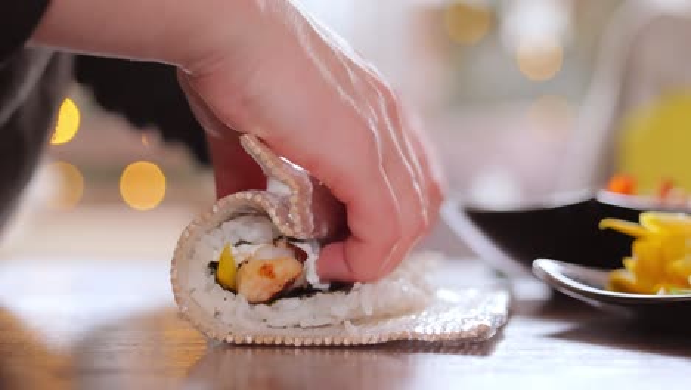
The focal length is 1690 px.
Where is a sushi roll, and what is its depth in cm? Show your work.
Location: (278, 263)
Opposite edges: (177, 245), (431, 290)
Apparent size = sqrt((431 - 177)^2 + (290 - 245)^2) = 258 px
Real size: about 8.7 cm
Depth = focal length * real size / apparent size = 1690 * 8.7 / 258 = 57.0 cm
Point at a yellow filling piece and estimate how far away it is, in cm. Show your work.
Location: (226, 269)
Opposite edges: (226, 245), (229, 288)
Apparent size = sqrt((229 - 226)^2 + (288 - 245)^2) = 43 px
Real size: about 1.4 cm
Depth = focal length * real size / apparent size = 1690 * 1.4 / 43 = 55.0 cm
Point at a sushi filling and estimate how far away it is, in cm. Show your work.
Location: (265, 262)
Opposite edges: (223, 248), (328, 285)
Apparent size = sqrt((328 - 223)^2 + (285 - 248)^2) = 111 px
Real size: about 3.7 cm
Depth = focal length * real size / apparent size = 1690 * 3.7 / 111 = 56.3 cm
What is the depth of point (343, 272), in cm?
58.7
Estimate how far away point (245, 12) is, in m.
0.546
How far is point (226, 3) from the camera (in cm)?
54.3
